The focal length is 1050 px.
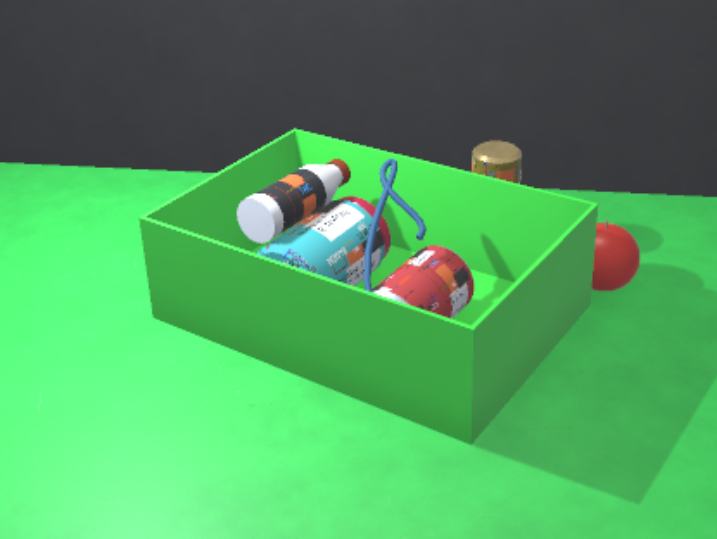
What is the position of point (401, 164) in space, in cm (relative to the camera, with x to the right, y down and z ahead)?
(4.8, -11.6, 116.6)

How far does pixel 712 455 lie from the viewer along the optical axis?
0.911m

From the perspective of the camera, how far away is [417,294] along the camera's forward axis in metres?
1.009

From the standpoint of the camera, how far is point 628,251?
109.7 centimetres

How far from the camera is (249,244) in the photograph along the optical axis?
122.0 cm

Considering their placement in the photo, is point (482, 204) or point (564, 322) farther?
point (482, 204)

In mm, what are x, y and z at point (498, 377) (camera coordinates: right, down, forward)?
(124, 95, 944)

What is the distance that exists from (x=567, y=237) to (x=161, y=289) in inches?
16.27

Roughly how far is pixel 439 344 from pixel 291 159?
0.422 meters

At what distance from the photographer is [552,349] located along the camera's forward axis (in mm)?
1047

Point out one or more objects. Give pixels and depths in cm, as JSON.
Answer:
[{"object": "bottle", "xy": [291, 199], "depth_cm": 106.8}]

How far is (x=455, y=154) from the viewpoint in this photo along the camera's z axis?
1.699 m

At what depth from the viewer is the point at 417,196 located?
117.3 centimetres

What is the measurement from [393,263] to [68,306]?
360mm

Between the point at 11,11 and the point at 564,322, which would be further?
the point at 11,11

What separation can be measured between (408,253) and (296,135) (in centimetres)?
19.3

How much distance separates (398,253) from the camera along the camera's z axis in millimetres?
1213
